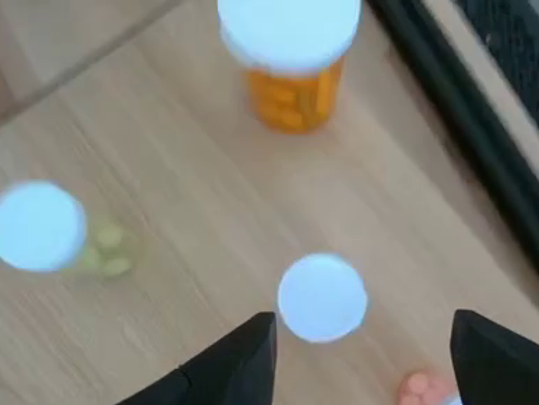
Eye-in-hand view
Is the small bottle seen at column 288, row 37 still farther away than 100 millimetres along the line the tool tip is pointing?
No.
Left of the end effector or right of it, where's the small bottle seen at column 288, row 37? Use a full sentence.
With the gripper as reference, the small bottle seen at column 288, row 37 sits to the left.
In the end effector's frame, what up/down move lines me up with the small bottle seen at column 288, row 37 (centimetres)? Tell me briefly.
Move 6.9 centimetres up.
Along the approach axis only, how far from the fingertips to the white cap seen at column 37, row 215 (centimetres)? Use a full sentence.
The forward offset of the white cap seen at column 37, row 215 from the gripper's fingertips along the gripper's pointing direction is 3.4 centimetres.
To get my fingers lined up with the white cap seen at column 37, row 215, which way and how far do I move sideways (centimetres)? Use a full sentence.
In the left-right direction, the white cap seen at column 37, row 215 is displaced from the claw by 9.6 centimetres left.
